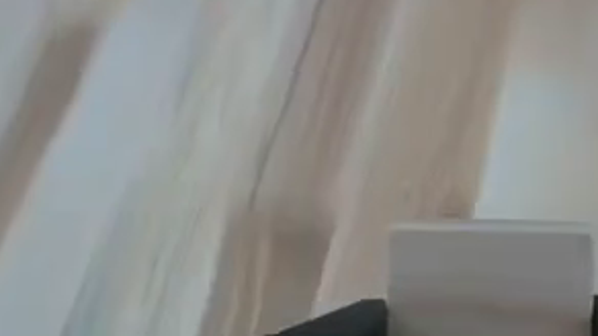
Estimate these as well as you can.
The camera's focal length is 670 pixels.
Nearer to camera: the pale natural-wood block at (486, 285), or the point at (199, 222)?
pale natural-wood block at (486, 285)
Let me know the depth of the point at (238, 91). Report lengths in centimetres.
25.1
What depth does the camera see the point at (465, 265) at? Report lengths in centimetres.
9.5
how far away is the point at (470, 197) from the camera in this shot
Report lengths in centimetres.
19.3
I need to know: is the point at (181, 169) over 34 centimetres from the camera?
No.
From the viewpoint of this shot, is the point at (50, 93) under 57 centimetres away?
Yes.
